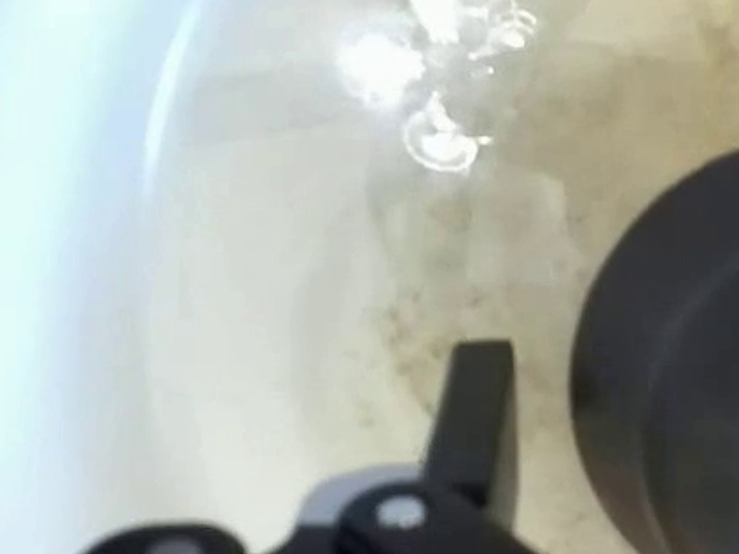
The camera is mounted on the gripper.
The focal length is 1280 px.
Query: Could you estimate how far the surface at [261, 110] is from the camera? A rough figure will do.
Result: Measured from the camera, the surface at [261, 110] is 25 cm away.
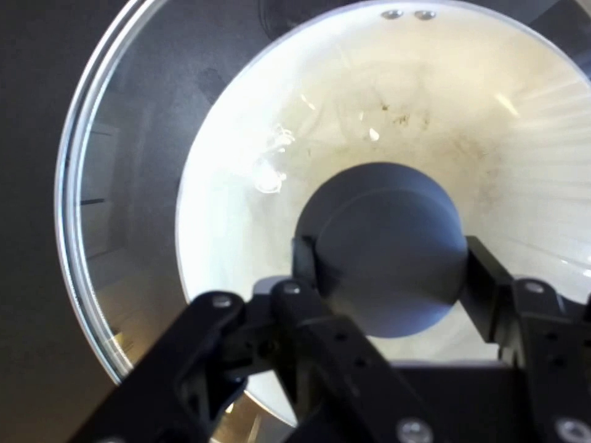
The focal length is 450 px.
Query: Could you estimate how far the surface at [297, 346] is from the camera? A rough figure will do.
Result: Measured from the camera, the surface at [297, 346] is 10 cm away.
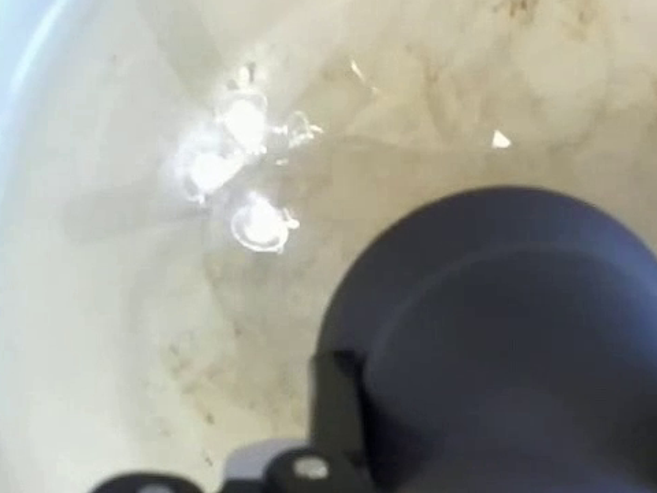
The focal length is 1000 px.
Query: Could you estimate how far the surface at [631, 48] is from the camera? A rough figure will do.
Result: Measured from the camera, the surface at [631, 48] is 25 cm away.
